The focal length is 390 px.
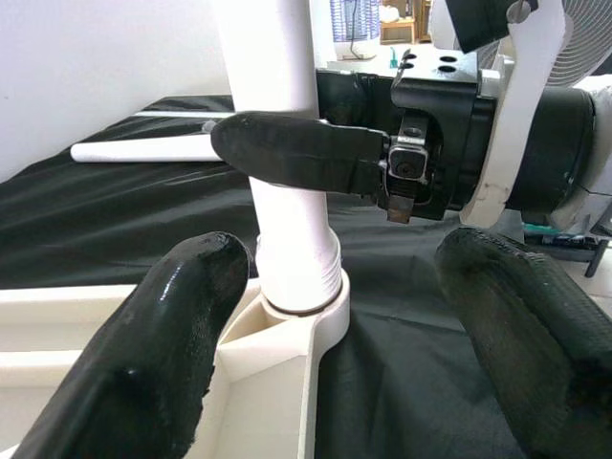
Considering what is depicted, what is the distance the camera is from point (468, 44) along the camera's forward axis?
0.113 meters

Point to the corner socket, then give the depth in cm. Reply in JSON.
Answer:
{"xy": [306, 312], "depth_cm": 22.5}

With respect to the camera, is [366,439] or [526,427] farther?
[366,439]

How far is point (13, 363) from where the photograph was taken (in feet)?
0.728

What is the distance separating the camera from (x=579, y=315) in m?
0.061

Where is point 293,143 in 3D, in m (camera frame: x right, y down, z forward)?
(-0.006, -0.028, 0.131)

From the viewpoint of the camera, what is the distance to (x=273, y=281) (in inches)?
8.71

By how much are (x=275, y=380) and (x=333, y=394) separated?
3.9cm

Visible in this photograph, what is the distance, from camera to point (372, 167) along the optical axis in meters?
0.127

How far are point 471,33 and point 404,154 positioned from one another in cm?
3.8

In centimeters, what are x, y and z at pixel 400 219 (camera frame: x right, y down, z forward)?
(3.2, -0.3, 14.1)

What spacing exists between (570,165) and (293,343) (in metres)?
0.154

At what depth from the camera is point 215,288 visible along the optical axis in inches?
3.15

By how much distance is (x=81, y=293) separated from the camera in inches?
9.59

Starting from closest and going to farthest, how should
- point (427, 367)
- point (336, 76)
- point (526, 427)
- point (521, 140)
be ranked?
point (526, 427), point (521, 140), point (336, 76), point (427, 367)

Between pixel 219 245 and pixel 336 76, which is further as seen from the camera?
pixel 336 76

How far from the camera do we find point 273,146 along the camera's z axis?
0.441ft

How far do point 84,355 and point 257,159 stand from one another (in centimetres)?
9.2
